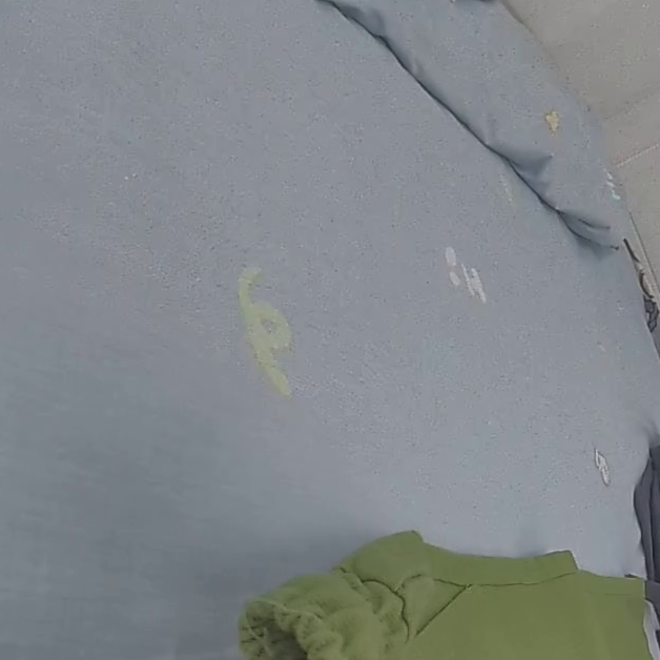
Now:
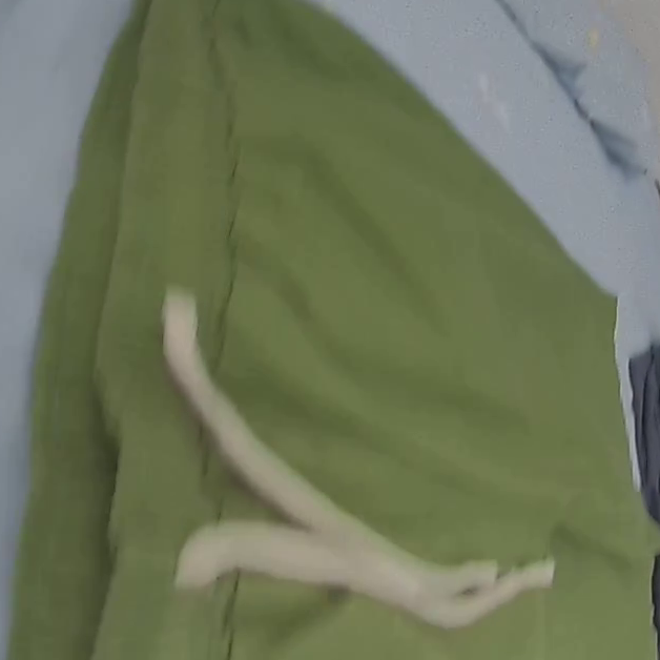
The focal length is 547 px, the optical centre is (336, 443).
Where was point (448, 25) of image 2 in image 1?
[401, 194]
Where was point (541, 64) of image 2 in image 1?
[502, 169]
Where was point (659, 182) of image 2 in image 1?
[629, 243]
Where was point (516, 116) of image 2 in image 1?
[491, 275]
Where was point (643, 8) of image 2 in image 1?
[580, 41]
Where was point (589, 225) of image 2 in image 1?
[578, 360]
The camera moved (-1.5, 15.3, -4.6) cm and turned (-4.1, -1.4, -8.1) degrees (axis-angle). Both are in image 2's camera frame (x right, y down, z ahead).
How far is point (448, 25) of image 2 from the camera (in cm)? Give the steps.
Match in image 1: (401, 194)
Lens distortion: too large to triangulate
Depth by eye ~ 35.6 cm
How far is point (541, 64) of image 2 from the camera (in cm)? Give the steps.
Match in image 1: (502, 169)
Lens distortion: too large to triangulate
Depth by eye ~ 54.5 cm
